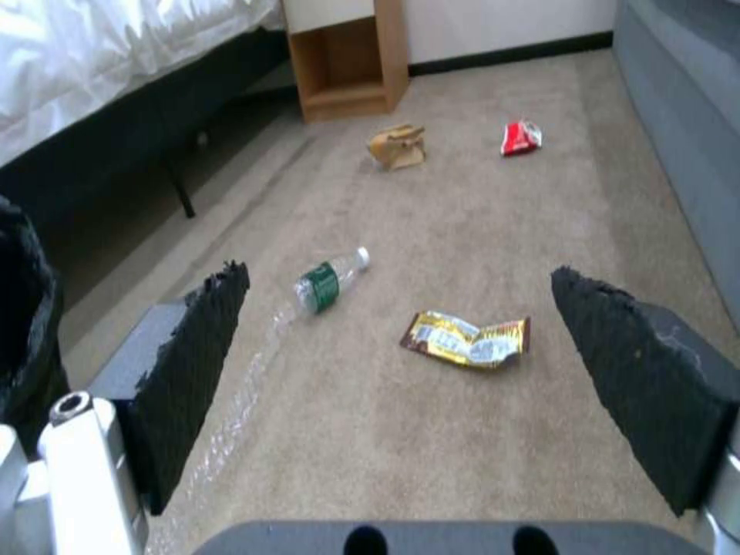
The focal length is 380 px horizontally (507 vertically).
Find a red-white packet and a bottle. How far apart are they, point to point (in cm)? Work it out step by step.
Red-white packet: at (523, 136), depth: about 107.6 cm
Bottle: at (317, 290), depth: about 72.7 cm
Difference across the image: about 63.3 cm
Depth difference = 107.6 - 72.7 = 34.9 cm
Straight-line distance = sqrt(difference across the image^2 + depth difference^2) = sqrt(63.3^2 + 34.9^2) = 72.3 cm
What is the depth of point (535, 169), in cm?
97.9
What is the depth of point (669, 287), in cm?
61.8
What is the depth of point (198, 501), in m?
0.531
